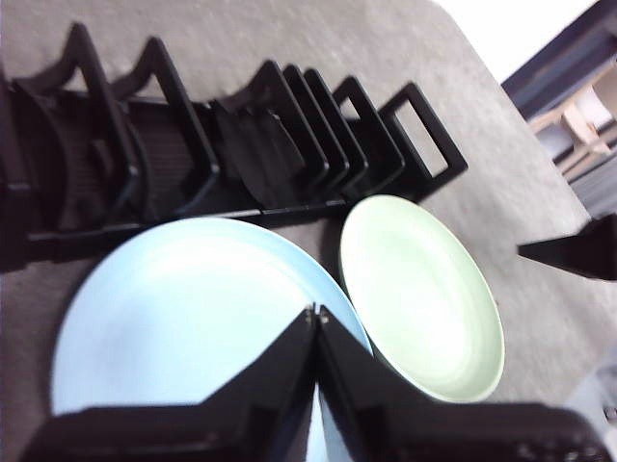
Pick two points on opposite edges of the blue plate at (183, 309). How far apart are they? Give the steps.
Real size ≈ 18.1 cm
Edges: (55, 350), (325, 271)
Size in pixels = sqrt((325 - 55)^2 + (350 - 271)^2) = 281 px
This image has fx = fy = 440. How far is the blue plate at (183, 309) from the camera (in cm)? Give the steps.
Depth = focal length * real size / size in pixels = 440 * 18.1 / 281 = 28.3 cm
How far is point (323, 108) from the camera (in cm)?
36.7
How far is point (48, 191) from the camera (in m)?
0.248
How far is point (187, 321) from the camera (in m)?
0.279
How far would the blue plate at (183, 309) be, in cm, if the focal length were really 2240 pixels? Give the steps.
Depth = focal length * real size / size in pixels = 2240 * 18.1 / 281 = 144.3 cm
